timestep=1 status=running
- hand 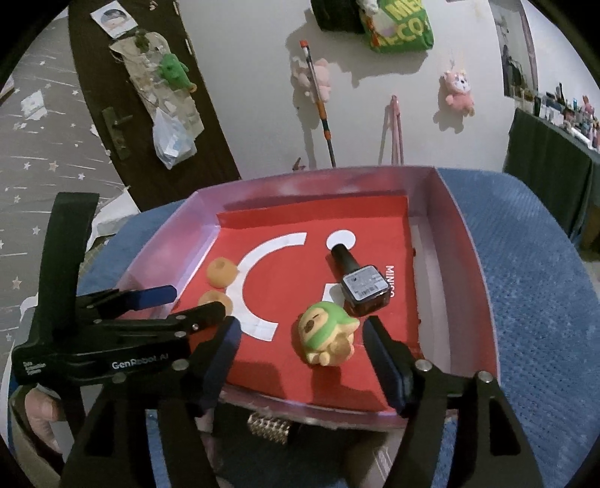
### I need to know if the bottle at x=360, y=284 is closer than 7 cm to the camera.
no

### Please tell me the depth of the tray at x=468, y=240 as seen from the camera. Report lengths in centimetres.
around 12.3 cm

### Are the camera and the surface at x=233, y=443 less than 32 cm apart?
yes

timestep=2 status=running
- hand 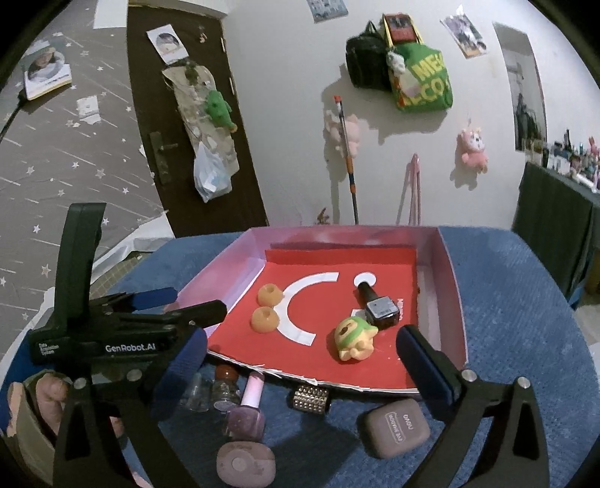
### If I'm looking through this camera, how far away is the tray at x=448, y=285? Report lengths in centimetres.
around 20.7 cm

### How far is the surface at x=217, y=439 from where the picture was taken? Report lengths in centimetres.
around 16.4 cm

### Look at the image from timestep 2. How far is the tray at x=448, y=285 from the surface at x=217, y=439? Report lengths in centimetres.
around 28.3 cm

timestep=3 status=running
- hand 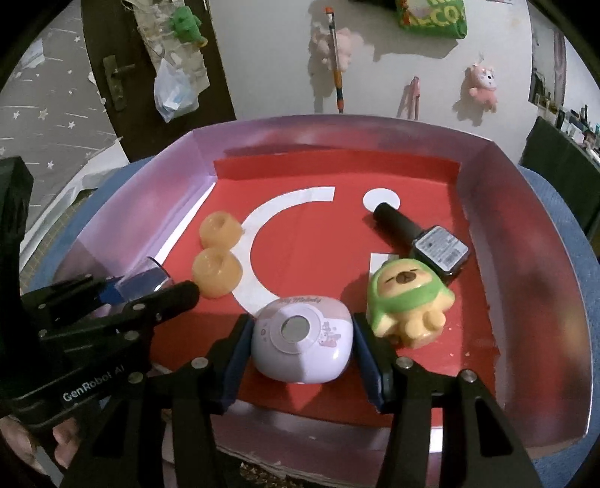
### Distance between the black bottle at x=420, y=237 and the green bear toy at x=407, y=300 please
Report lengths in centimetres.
around 6.0 cm

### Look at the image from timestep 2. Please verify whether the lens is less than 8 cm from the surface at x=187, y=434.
no

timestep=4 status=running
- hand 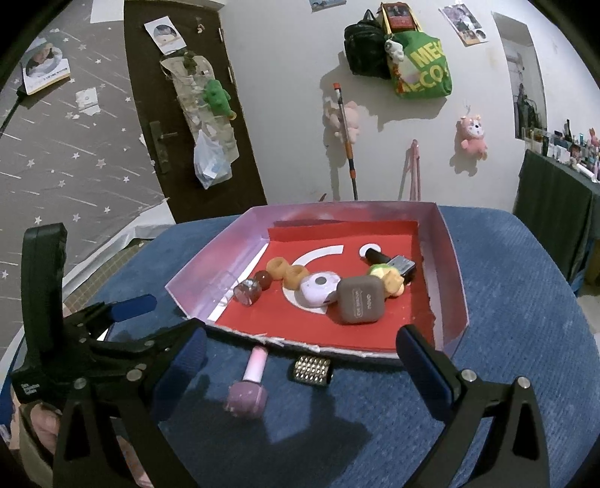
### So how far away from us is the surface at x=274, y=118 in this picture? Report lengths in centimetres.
around 127.7 cm

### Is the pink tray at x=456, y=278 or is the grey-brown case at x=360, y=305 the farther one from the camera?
the grey-brown case

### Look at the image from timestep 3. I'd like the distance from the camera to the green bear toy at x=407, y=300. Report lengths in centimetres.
around 9.3 cm

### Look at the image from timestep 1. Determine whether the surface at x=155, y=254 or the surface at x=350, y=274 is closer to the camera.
the surface at x=350, y=274

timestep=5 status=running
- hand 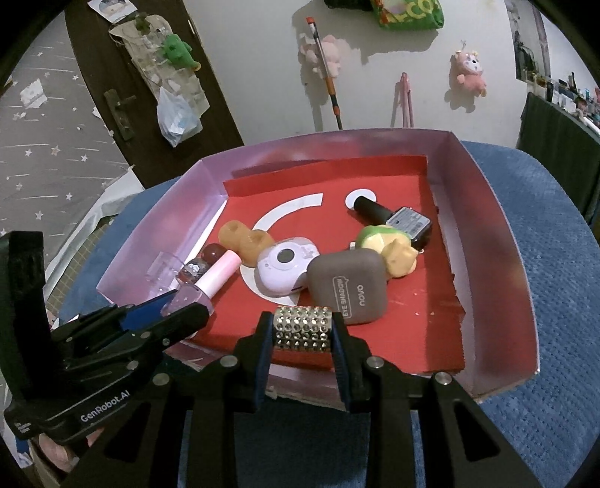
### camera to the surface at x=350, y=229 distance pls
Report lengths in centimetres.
around 21.0 cm

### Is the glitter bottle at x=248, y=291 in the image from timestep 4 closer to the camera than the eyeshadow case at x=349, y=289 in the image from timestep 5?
no

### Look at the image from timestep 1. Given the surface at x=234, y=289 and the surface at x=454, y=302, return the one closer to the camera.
the surface at x=454, y=302

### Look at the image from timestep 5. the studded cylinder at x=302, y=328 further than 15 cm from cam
no

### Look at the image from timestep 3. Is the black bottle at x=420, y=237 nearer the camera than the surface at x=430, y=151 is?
yes

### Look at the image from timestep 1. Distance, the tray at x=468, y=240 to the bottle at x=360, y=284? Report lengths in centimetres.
around 9.1 cm

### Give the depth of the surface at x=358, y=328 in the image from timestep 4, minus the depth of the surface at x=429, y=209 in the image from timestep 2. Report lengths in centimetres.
-101.1 cm

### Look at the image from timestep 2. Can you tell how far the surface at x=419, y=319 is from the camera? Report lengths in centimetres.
around 24.0 cm

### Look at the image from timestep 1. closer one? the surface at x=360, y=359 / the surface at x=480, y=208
the surface at x=360, y=359

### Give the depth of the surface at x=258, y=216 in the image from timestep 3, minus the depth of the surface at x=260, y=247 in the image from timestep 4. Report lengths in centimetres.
-21.7 cm

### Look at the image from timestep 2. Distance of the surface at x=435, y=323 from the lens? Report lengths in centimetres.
around 22.8 cm

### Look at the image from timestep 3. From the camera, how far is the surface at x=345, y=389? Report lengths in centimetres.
around 10.4 cm

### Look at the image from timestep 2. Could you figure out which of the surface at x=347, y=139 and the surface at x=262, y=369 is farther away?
the surface at x=347, y=139

